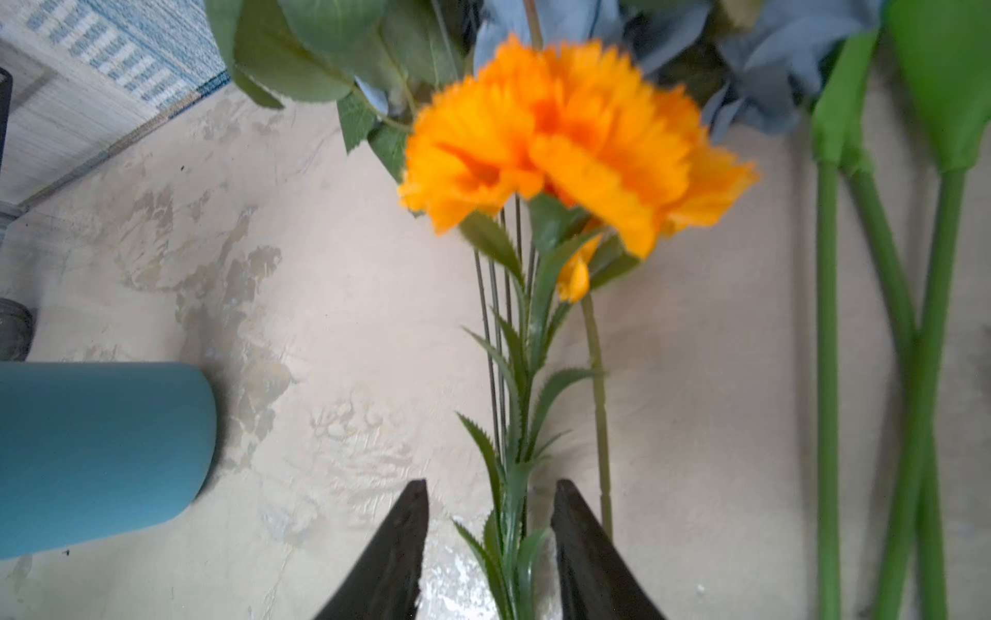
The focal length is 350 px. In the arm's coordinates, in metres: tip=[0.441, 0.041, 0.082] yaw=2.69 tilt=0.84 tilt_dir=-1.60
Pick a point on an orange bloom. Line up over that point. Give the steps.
Orange bloom: pixel (559, 123)
Where the gripper would land: (524, 483)
Error right in the image ≈ 0.035 m
Error up in the image ≈ 0.066 m
Image right, in the arm's axes = (cos(yaw), sin(yaw)) = (cos(2.69), sin(2.69)) = (-0.900, 0.436)
Image up, in the arm's axes = (-sin(yaw), cos(yaw)) = (-0.436, -0.900)
Move = error right · image right + error up · image up = 0.035 · (-0.900, 0.436) + 0.066 · (-0.436, -0.900) = (-0.060, -0.044) m
Goal = tip + move = (0.441, 0.041) + (-0.060, -0.044) = (0.381, -0.003) m
Length of the move = √((-0.060)² + (-0.044)²) = 0.074 m
Already lined up (within 0.02 m)? 0.074 ≥ 0.02, so no
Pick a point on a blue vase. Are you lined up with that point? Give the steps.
Blue vase: pixel (108, 431)
Where the gripper would land: (524, 483)
Error right in the image ≈ -0.223 m
Error up in the image ≈ 0.014 m
Image right, in the arm's axes = (cos(yaw), sin(yaw)) = (cos(2.69), sin(2.69)) = (-0.900, 0.436)
Image up, in the arm's axes = (-sin(yaw), cos(yaw)) = (-0.436, -0.900)
Move = error right · image right + error up · image up = -0.223 · (-0.900, 0.436) + 0.014 · (-0.436, -0.900) = (0.195, -0.110) m
Goal = tip + move = (0.441, 0.041) + (0.195, -0.110) = (0.636, -0.069) m
Length of the move = √(0.195² + (-0.110)²) = 0.224 m
Lined up (within 0.02 m)? 0.224 ≥ 0.02, so no
